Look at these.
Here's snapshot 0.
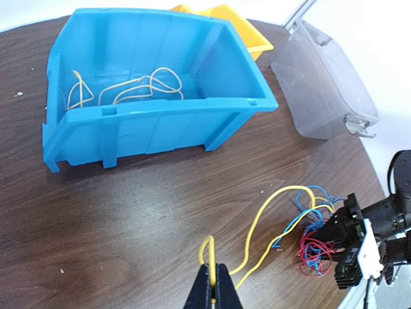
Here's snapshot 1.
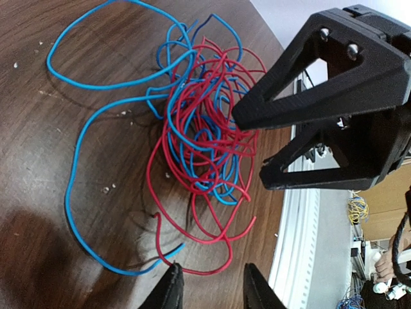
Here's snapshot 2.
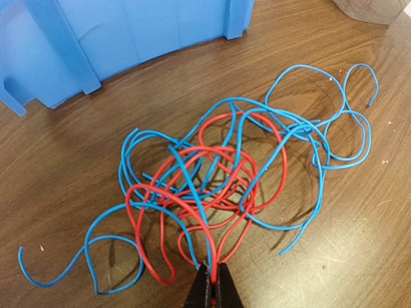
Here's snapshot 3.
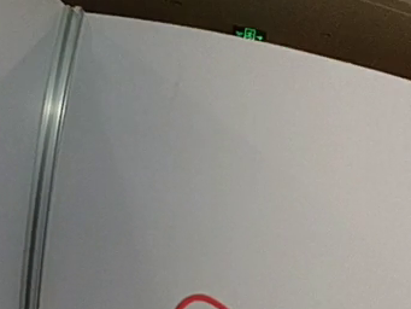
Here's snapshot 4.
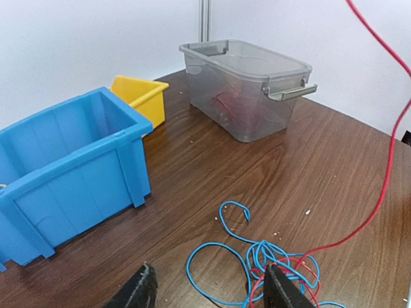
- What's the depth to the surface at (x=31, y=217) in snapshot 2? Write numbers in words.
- twelve centimetres
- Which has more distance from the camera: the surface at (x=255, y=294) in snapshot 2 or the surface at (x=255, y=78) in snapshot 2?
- the surface at (x=255, y=78) in snapshot 2
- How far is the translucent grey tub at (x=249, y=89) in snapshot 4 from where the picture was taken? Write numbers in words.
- thirty-two centimetres
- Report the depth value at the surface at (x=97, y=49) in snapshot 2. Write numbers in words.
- thirteen centimetres
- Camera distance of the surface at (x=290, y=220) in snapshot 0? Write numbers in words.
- thirty-two centimetres
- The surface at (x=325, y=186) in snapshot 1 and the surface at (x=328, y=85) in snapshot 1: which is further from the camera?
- the surface at (x=325, y=186) in snapshot 1
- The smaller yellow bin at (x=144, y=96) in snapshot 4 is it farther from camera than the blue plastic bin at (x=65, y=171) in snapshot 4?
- yes
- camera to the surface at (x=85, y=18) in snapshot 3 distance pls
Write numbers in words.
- sixty-two centimetres
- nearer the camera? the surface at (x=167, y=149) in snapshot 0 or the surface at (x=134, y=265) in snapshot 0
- the surface at (x=134, y=265) in snapshot 0
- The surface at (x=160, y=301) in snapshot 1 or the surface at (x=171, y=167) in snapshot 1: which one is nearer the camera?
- the surface at (x=160, y=301) in snapshot 1
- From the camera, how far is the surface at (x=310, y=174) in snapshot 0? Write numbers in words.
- thirty-eight centimetres
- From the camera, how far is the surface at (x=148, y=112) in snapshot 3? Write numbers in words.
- sixty-four centimetres
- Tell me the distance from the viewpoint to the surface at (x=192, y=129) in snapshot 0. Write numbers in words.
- twenty-three centimetres
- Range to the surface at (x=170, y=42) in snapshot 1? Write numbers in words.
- fifteen centimetres
